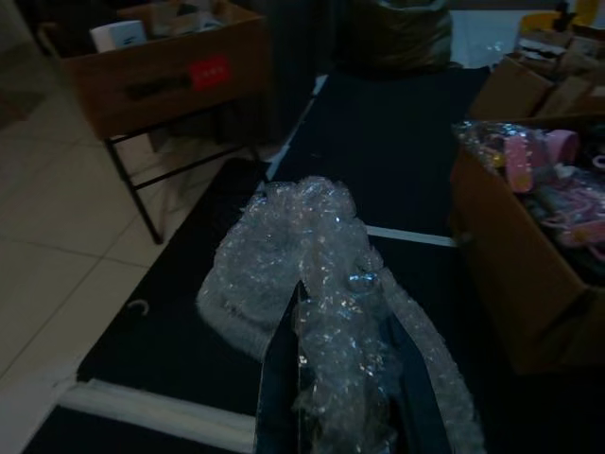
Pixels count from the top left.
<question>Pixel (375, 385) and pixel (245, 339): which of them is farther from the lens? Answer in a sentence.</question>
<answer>The farther one is pixel (245, 339).</answer>
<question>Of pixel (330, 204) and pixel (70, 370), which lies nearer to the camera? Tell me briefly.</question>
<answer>Should be pixel (330, 204).</answer>
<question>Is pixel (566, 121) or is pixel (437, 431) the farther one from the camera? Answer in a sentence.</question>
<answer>Pixel (566, 121) is the more distant one.</answer>
